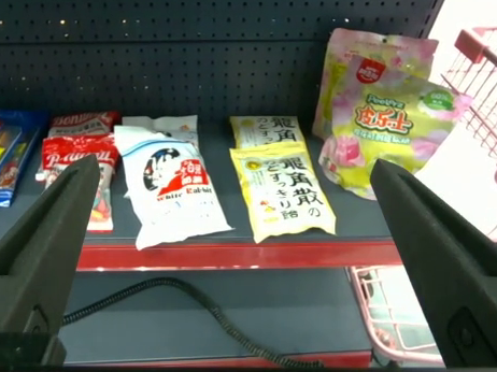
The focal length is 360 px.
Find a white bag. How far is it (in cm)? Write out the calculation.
Position in the image: (174, 184)
Opposite edges: (127, 188), (206, 171)
Size in pixels = √((206 - 127)² + (188 - 171)²) = 81 px
Actual size ≈ 11.4 cm
Depth = focal length · actual size / size in pixels = 360 · 11.4 / 81 = 50.7 cm
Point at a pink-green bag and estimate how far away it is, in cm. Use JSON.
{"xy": [373, 103], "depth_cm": 48.1}
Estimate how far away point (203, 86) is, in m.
0.608
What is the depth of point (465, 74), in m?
0.520
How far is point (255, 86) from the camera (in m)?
0.611
